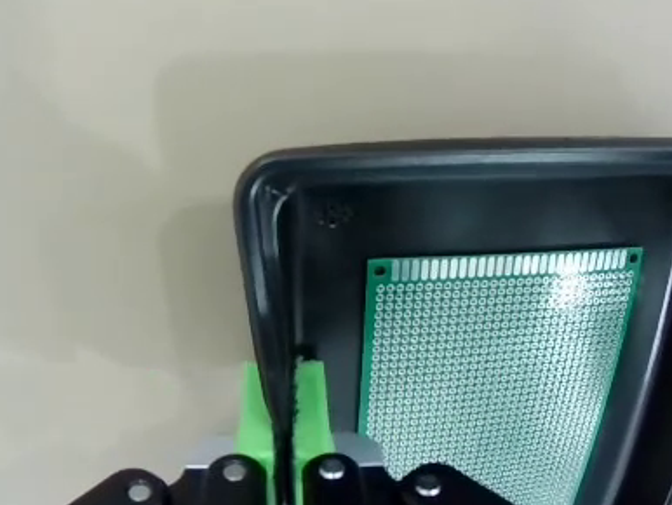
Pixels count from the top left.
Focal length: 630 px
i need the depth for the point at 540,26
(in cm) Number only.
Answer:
14.0
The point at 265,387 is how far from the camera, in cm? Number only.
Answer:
12.5
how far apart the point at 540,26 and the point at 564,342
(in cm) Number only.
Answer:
8.4
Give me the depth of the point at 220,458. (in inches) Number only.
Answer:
4.3
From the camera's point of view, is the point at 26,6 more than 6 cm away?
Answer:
yes
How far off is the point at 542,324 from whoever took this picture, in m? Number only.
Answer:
0.163
